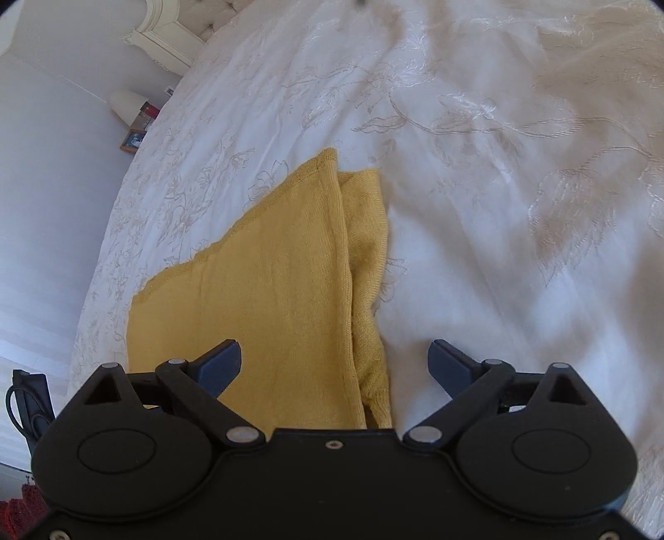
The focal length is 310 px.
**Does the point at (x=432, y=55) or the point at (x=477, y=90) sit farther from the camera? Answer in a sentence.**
Measured from the camera, the farther of the point at (x=432, y=55) and the point at (x=477, y=90) is the point at (x=432, y=55).

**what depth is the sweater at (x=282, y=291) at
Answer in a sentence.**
From the lens, the sweater at (x=282, y=291) is about 21.5 cm away.

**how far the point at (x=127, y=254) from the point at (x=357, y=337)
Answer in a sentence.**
The point at (x=127, y=254) and the point at (x=357, y=337) are 62.4 cm apart.

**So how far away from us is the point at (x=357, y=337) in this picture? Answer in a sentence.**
The estimated depth of the point at (x=357, y=337) from the camera is 16.4 cm.

